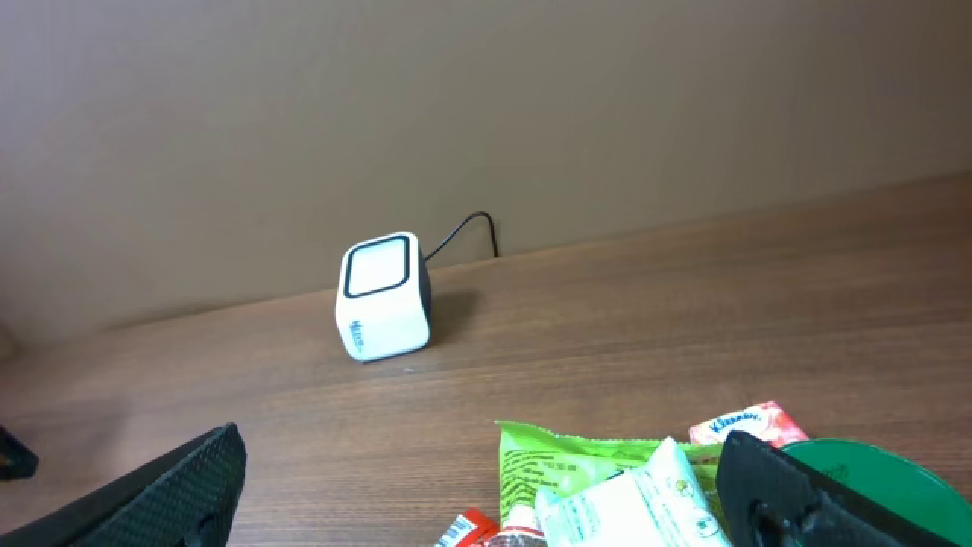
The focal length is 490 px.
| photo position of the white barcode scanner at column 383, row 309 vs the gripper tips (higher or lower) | higher |
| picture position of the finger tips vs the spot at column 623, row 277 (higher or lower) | lower |
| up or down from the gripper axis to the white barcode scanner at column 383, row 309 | down |
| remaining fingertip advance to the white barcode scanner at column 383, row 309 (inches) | 13.8 |
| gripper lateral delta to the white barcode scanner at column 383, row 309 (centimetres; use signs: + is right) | -9.8 |
